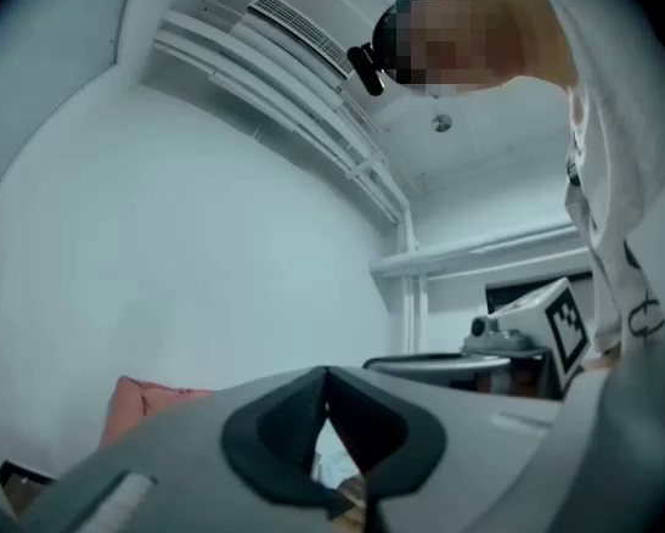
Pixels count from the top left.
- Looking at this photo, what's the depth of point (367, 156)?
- ~1588 millimetres
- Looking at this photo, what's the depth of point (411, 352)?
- ~1780 millimetres
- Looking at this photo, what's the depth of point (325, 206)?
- ~1809 millimetres
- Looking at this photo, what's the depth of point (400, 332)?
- ~2163 millimetres
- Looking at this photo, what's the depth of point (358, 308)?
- ~1865 millimetres
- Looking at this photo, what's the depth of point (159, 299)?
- ~698 millimetres
